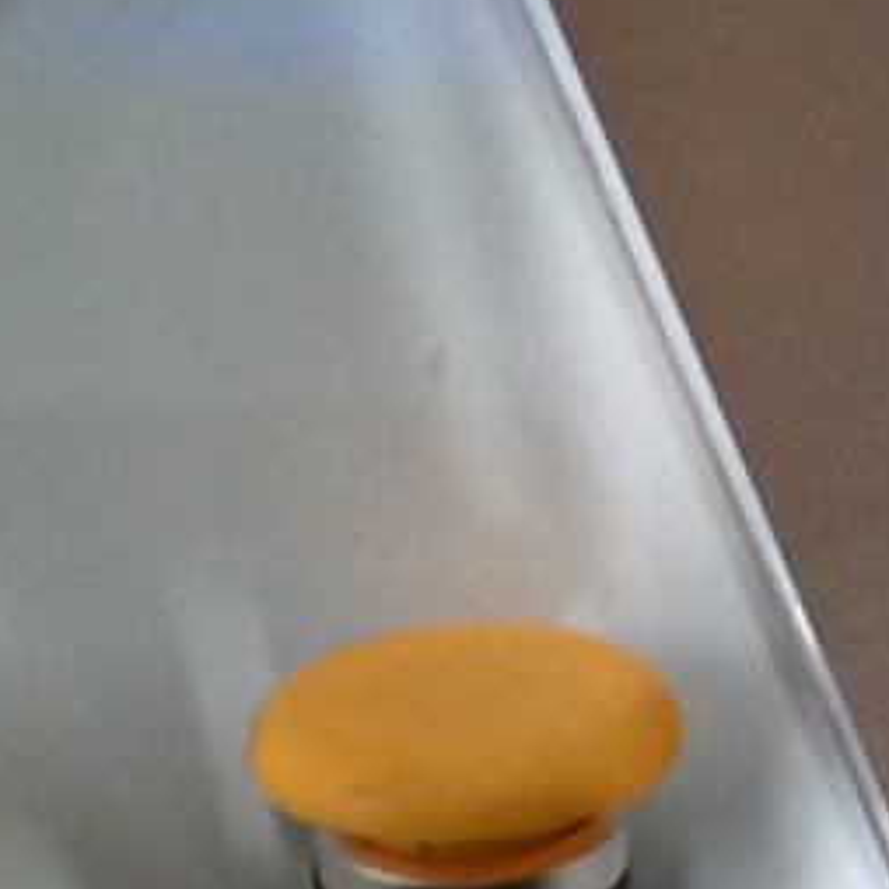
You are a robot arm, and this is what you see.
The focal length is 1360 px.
The span of the yellow button located at column 456, row 740 from edge to edge is 38 mm.
